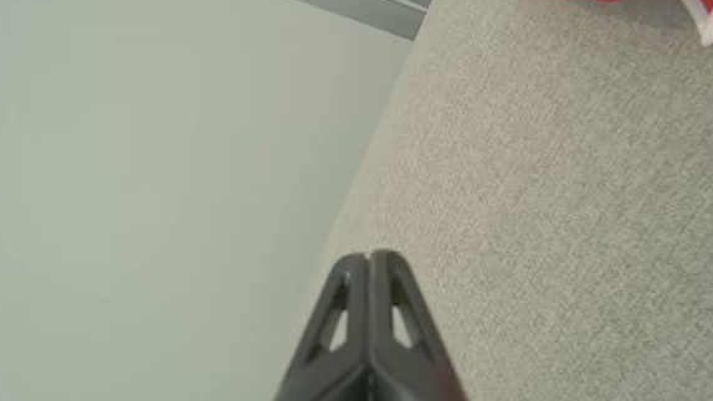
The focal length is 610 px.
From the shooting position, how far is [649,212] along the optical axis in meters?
0.189

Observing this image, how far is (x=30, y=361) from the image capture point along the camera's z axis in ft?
3.119

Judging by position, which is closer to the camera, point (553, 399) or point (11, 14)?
point (553, 399)

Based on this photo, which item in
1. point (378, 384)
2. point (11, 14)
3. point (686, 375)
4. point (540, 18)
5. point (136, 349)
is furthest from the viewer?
point (136, 349)

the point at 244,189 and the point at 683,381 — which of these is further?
the point at 244,189

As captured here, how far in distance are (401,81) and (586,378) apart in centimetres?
28.9

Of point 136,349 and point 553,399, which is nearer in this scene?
point 553,399

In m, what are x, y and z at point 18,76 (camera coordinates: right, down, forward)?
(-0.402, -0.147, 0.725)

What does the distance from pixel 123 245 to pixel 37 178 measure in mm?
145

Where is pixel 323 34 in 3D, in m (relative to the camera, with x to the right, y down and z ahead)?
(-0.040, -0.201, 0.752)

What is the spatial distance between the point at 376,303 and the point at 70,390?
1065 mm

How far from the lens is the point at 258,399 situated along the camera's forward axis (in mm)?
1070

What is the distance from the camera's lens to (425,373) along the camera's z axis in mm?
78

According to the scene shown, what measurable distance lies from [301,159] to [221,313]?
0.974ft

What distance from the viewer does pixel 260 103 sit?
0.787m

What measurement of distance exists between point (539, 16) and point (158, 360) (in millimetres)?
890

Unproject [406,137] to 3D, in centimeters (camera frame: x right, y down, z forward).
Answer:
(3.2, -4.0, 39.6)

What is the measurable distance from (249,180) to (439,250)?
57.4 cm

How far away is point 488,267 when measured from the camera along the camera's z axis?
0.259 m

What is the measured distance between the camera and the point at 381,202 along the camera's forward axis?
0.404m

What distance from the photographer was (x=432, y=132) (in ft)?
1.157

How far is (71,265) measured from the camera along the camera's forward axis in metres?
0.873

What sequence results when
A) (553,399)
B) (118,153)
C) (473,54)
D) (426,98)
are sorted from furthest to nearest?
(118,153) → (426,98) → (473,54) → (553,399)
